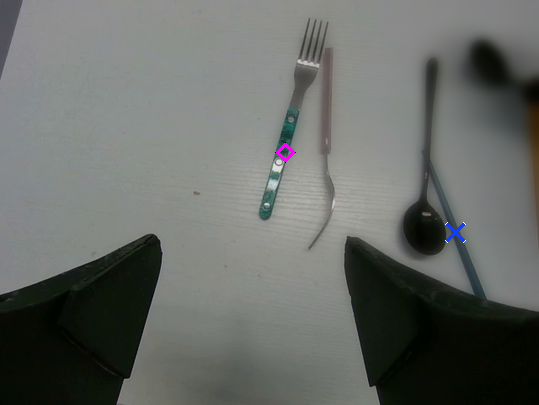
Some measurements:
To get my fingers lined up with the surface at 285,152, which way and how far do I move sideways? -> Relative to the jaws, the side-to-side position of the surface at 285,152 is 2.6 centimeters right.
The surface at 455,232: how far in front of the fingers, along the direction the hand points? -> Measured along the approach axis, the fingertips are short of the surface at 455,232 by 9.8 centimeters.
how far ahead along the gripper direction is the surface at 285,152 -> Along the tool axis, the surface at 285,152 sits beyond the tool tip by 16.9 centimeters.
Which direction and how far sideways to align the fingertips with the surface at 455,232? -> To be in line with the surface at 455,232, the fingertips should slide 18.8 centimeters right.
